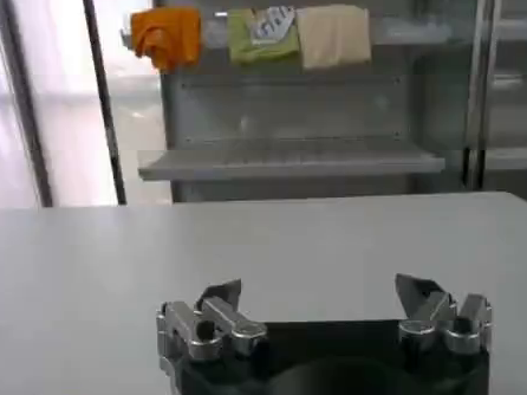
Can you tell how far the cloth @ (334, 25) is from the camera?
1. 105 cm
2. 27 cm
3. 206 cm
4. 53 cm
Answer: 1. 105 cm
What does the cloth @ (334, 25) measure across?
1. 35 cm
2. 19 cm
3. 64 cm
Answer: 2. 19 cm
